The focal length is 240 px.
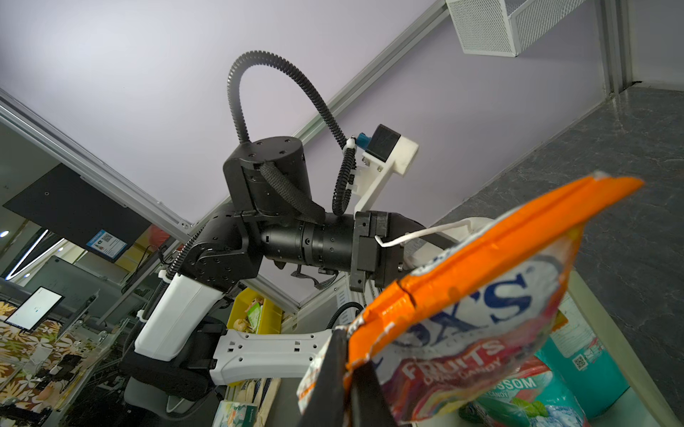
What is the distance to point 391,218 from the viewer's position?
219mm

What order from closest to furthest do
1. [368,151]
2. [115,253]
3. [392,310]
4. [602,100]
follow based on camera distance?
[392,310] → [368,151] → [602,100] → [115,253]

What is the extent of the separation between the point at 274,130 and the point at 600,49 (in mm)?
724

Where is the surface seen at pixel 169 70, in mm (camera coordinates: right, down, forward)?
(-332, -243, 454)

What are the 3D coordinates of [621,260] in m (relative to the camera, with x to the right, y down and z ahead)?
(0.417, 0.075, 0.359)

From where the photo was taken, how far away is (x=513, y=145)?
59.6 cm

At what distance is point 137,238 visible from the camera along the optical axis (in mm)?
682

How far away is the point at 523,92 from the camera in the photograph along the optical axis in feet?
1.781

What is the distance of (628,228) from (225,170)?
578 millimetres

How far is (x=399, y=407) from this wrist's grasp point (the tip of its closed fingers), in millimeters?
38

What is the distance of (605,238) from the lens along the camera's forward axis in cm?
38.7

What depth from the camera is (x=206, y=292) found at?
0.261m

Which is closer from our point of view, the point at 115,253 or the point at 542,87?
the point at 542,87

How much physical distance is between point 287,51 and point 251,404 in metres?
0.743

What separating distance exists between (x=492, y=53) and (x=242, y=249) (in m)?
0.486

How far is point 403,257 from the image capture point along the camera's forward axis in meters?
0.223

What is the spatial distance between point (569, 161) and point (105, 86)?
943 mm

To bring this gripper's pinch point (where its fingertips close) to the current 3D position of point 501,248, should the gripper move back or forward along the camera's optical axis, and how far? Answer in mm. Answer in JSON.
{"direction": "back", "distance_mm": 29}

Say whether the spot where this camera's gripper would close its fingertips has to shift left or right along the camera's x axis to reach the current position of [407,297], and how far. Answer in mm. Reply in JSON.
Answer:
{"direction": "right", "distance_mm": 18}

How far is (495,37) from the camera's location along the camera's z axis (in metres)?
0.385

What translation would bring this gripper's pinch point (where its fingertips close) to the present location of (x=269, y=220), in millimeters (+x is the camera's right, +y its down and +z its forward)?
(-71, -39, 131)

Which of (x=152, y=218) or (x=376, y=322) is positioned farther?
(x=152, y=218)

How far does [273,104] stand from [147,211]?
1.240 feet

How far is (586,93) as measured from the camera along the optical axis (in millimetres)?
555

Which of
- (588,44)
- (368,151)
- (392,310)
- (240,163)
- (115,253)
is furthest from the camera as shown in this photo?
(115,253)

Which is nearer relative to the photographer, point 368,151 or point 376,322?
point 376,322

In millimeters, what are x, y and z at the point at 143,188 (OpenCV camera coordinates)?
(-465, -41, 555)
